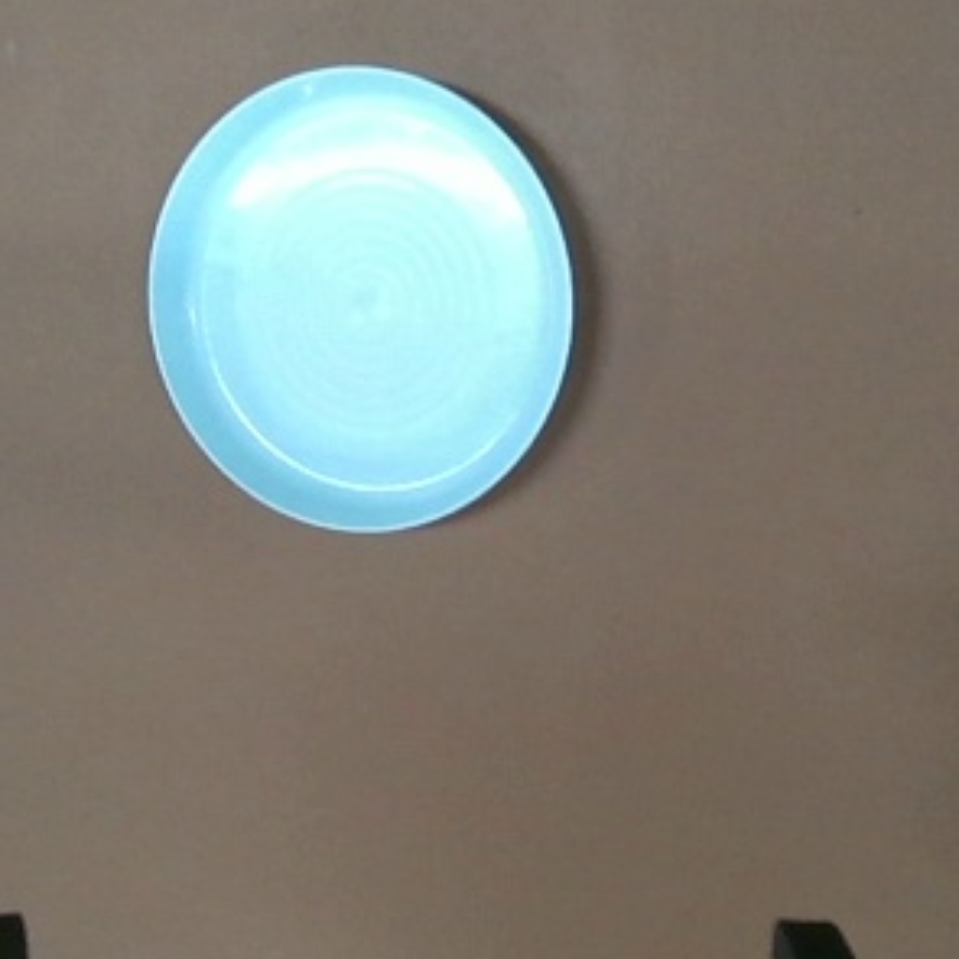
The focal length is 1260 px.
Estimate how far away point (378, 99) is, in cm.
49.1
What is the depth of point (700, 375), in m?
0.489
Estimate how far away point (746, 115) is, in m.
0.465
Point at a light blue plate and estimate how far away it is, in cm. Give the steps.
Location: (355, 255)
Endpoints: (360, 69), (360, 531)
Size in pixels = 531 - 69 = 462 px
Actual size ≈ 18.4 cm
Depth = focal length × actual size / size in pixels = 1260 × 18.4 / 462 = 50.2 cm
